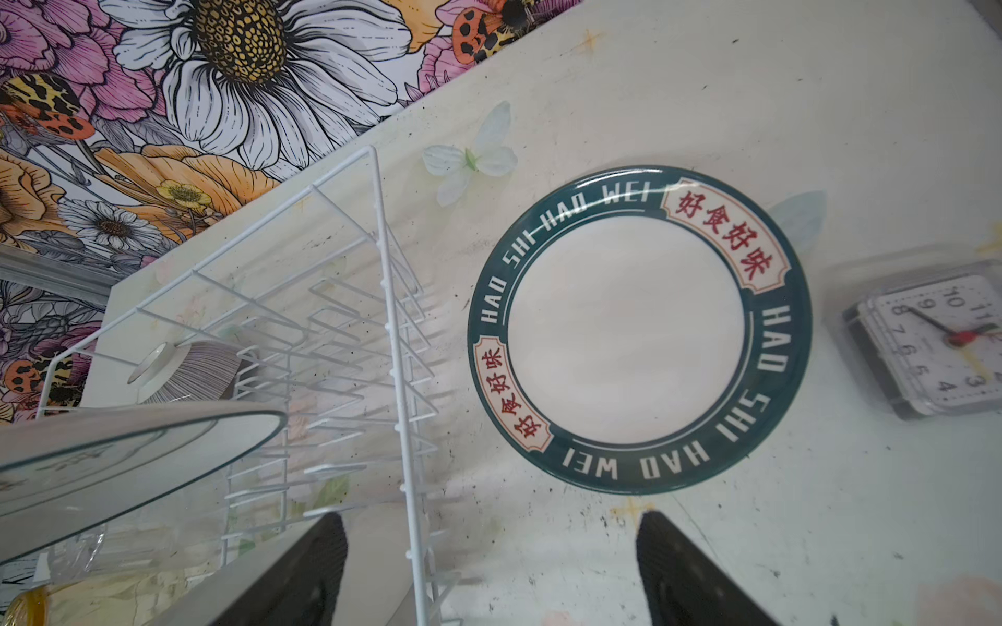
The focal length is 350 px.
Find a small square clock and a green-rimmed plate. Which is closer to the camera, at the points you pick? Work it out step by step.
Small square clock: at (903, 344), depth ≈ 16.6 cm
Green-rimmed plate: at (638, 337), depth ≈ 23.9 cm
Comparison: 16.6 < 23.9
Closer: small square clock
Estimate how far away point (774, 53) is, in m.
0.249
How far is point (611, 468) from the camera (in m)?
0.203
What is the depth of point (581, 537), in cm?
22.4
